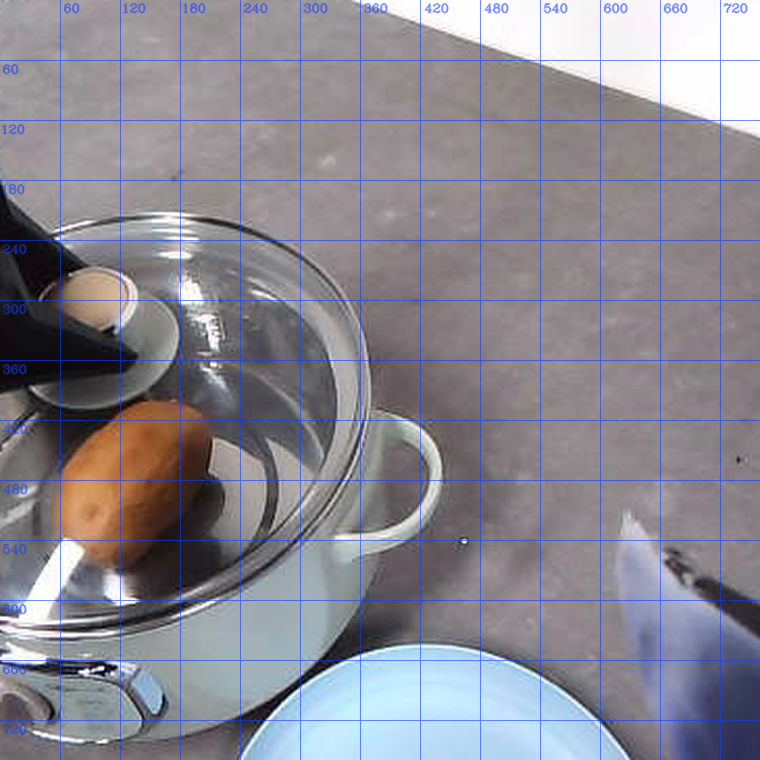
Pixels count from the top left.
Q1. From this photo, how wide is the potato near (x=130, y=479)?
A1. approx. 60 millimeters

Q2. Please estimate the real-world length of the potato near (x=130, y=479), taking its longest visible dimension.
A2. approx. 87 millimeters

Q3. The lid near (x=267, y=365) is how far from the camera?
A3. approx. 511 millimeters

